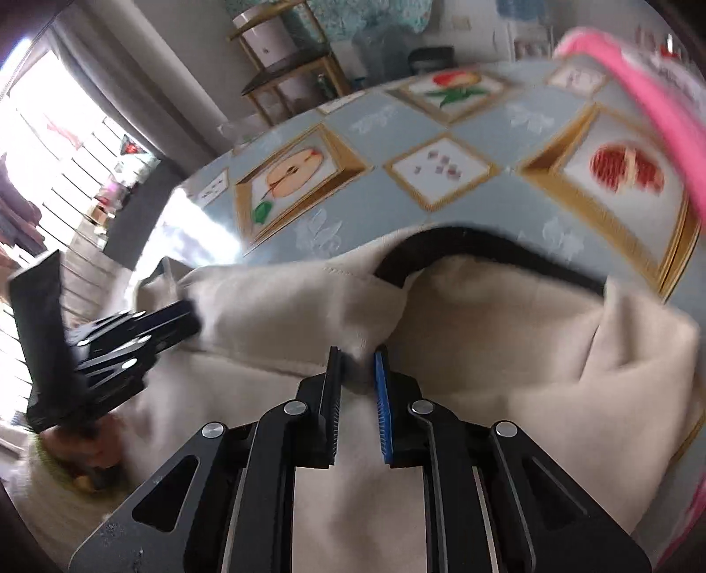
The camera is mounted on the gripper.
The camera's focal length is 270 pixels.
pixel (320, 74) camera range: 124 cm
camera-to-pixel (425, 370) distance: 12 cm
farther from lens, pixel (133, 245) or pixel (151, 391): pixel (133, 245)
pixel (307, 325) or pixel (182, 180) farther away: pixel (182, 180)
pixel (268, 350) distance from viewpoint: 13 cm
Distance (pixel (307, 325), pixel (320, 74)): 174 cm
